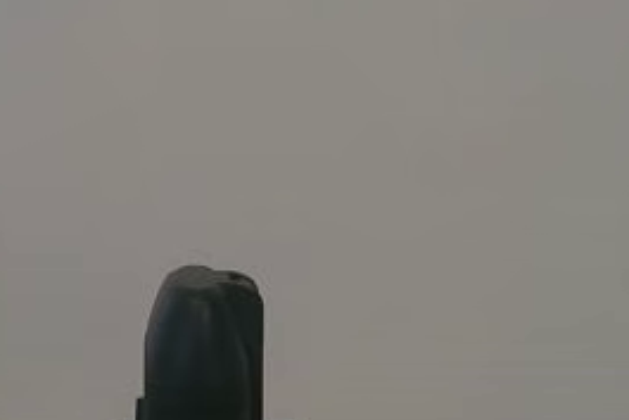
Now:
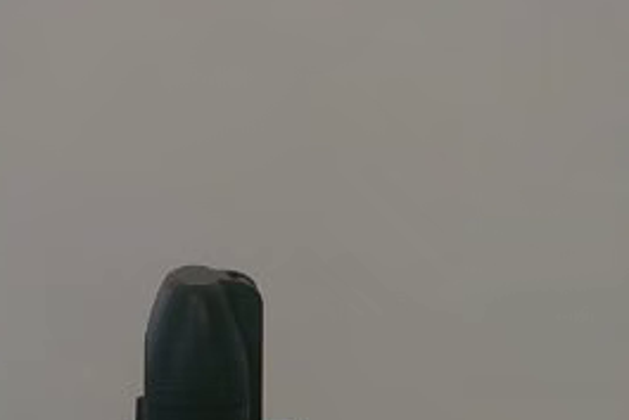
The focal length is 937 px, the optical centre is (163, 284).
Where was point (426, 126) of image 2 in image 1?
[191, 107]
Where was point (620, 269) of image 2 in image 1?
[344, 233]
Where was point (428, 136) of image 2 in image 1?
[193, 115]
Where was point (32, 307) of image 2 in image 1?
out of view
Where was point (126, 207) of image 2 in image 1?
out of view
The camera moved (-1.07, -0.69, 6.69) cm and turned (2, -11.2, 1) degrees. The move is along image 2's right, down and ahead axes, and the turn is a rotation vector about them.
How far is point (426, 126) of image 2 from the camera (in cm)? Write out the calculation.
Same point in image 1: (191, 107)
Lens distortion: small
With the camera's turn undone = (191, 107) rotated by (-2, 11.2, -1) degrees = (374, 135)
Disparity in x = 374 - 426 = -52 px
Pixels from centre = 374 - 163 = 211 px
Depth = (focal length * move right - pixels from centre * move ahead) / disparity = (937 * (-1.07) - 211 * 6.69) / (-52) = (-1002.59 - 1411.59) / (-52) = -2414.18 / (-52) = 46.4 cm
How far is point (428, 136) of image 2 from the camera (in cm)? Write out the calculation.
Same point in image 1: (193, 115)
Lens distortion: small
With the camera's turn undone = (193, 115) rotated by (-2, 11.2, -1) degrees = (376, 143)
Disparity in x = 376 - 428 = -52 px
Pixels from centre = 376 - 163 = 213 px
Depth = (focal length * move right - pixels from centre * move ahead) / disparity = (937 * (-1.07) - 213 * 6.69) / (-52) = (-1002.59 - 1424.97) / (-52) = -2427.56 / (-52) = 46.7 cm
